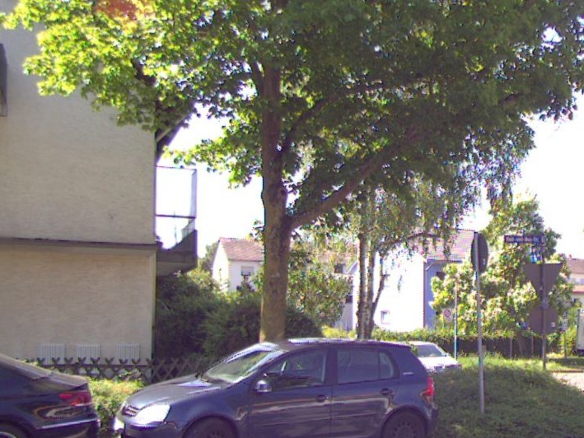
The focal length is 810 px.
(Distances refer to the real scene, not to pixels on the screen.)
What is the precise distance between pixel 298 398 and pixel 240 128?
609 centimetres

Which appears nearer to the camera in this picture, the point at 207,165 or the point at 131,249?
the point at 207,165

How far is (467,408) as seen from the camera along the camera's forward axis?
11711 mm

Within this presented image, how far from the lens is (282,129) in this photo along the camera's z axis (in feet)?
44.5

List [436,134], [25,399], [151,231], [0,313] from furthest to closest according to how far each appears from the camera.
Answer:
[151,231] > [0,313] > [436,134] > [25,399]

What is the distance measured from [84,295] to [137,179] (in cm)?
279

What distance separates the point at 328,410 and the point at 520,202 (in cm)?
3759

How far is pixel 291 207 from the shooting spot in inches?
530

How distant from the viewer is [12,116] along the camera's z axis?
18.5m

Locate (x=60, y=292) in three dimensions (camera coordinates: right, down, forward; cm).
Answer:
(-498, 158, 1836)

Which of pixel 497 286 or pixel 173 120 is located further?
pixel 497 286

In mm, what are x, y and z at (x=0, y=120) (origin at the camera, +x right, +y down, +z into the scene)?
(-6117, -1948, 18458)

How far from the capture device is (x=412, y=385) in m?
10.3

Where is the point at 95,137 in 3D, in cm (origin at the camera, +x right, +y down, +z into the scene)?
(-429, -168, 1894)

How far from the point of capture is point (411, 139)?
11895mm

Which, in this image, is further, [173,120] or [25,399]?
[173,120]

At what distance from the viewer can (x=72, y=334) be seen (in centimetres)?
1830

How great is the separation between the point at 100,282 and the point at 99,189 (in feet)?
6.55

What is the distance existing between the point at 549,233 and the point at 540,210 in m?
1.85

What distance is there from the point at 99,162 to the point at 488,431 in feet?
36.8

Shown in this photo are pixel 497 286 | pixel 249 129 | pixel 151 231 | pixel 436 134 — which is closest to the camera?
pixel 436 134

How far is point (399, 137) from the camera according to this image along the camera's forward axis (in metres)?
13.1

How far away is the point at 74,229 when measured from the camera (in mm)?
18592
